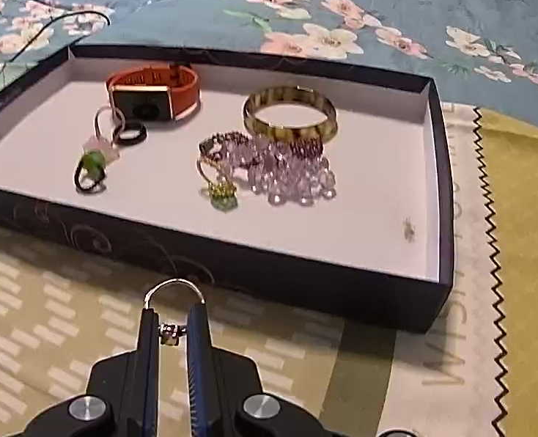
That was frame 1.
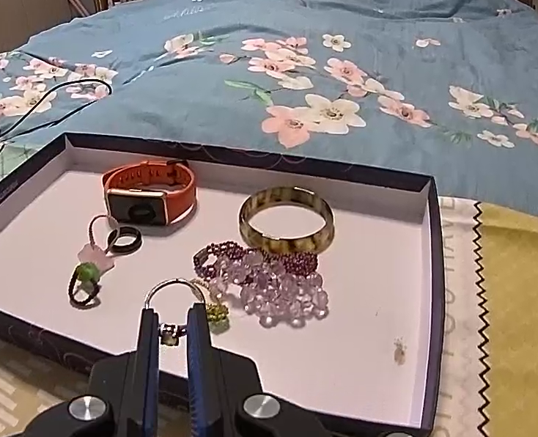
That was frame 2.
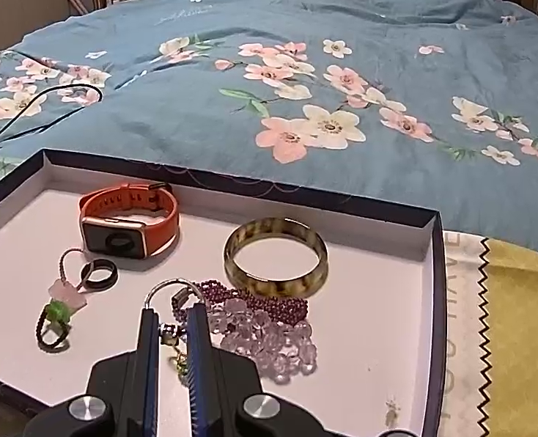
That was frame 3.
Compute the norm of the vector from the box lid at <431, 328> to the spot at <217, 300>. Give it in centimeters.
Roughly 11.6 cm.

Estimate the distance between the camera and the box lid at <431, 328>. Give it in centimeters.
Roughly 21.5 cm.

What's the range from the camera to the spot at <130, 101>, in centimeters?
Roughly 58.5 cm.

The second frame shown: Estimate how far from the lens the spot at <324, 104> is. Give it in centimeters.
Roughly 59.9 cm.

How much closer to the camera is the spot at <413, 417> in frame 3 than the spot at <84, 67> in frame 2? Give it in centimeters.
74.3 cm.

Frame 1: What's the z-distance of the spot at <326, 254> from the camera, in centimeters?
Roughly 21.1 cm.

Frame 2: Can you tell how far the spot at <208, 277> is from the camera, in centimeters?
Roughly 25.8 cm.

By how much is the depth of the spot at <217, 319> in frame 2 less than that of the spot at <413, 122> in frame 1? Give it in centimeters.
7.1 cm.

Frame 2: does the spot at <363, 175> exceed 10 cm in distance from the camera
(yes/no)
Yes.

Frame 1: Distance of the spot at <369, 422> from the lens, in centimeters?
Roughly 15.0 cm.

